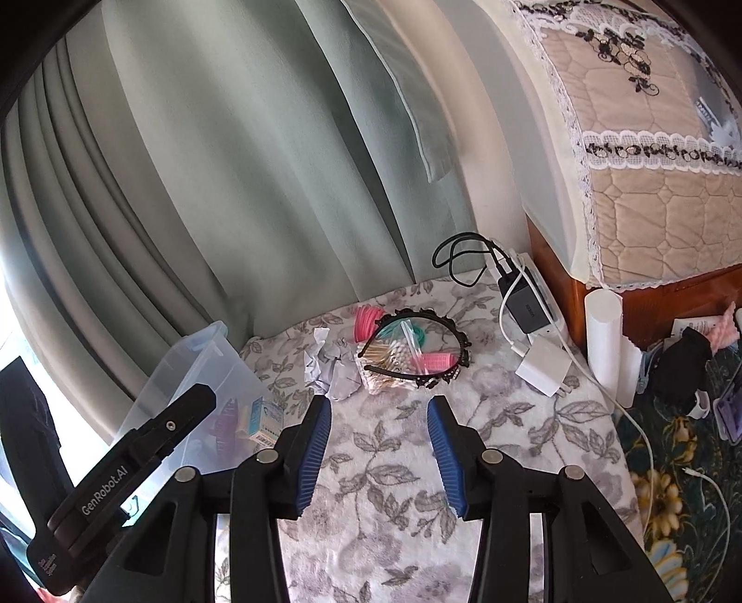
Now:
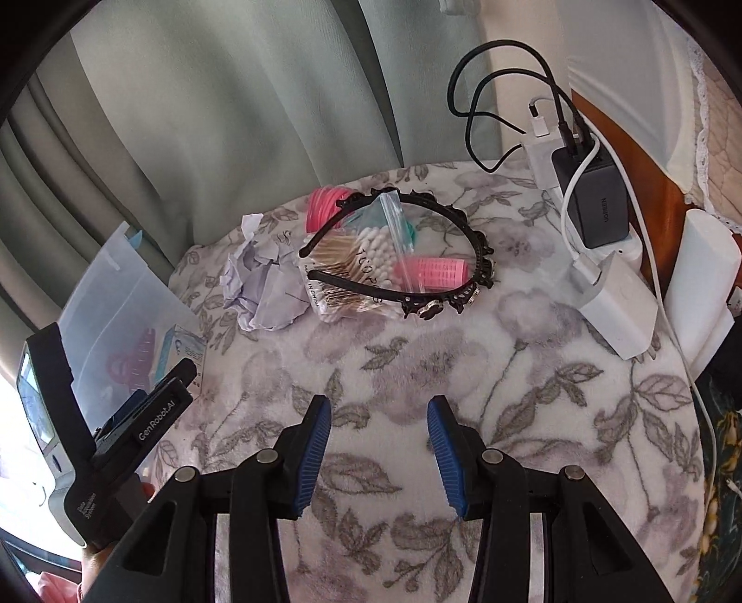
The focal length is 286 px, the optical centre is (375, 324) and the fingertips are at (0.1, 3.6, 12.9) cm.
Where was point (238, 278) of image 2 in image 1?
[317, 368]
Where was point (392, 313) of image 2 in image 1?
[411, 387]
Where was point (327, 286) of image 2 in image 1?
[373, 373]
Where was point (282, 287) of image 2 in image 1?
[344, 374]
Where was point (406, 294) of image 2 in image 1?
[418, 376]
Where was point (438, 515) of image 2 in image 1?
[440, 489]
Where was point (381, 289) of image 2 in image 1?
[404, 374]
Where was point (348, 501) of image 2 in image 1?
[389, 489]
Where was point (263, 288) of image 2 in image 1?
[332, 375]
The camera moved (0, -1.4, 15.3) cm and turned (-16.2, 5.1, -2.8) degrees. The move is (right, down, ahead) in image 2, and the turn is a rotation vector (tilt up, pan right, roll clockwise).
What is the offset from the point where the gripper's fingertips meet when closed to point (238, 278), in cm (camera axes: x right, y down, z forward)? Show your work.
Match in image 1: (317, 368)
Lens distortion: too large to triangulate
Depth by eye ~ 20.3 cm
Right of the camera ~ -10.7 cm
Down from the camera ~ -3.6 cm
Offset = (right, down, depth) - fingertips = (-10.7, -3.6, 20.3) - (0.1, 3.6, 12.9) = (-10.8, -7.2, 7.4) cm
If I closed now, would that point be between the fingertips? no
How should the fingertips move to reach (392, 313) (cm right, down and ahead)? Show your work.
Match in image 1: (411, 387)
Lens distortion: small
With the camera's turn undone = (411, 387) rotated by (16.2, -5.1, 2.8) degrees = (384, 306)
Parallax in x = 384 - 392 = -8 px, too small to triangulate
Depth by eye ~ 20.1 cm
Right of the camera = (x - centre x) * depth / focal length = (392 - 375) * 20.1 / 286 = 1.2 cm
Down from the camera = (y - centre y) * depth / focal length = (313 - 324) * 20.1 / 286 = -0.8 cm
Offset = (right, down, depth) - fingertips = (1.2, -0.8, 20.1) - (0.1, 3.6, 12.9) = (1.1, -4.4, 7.2) cm
If I closed now, would that point be between the fingertips? no
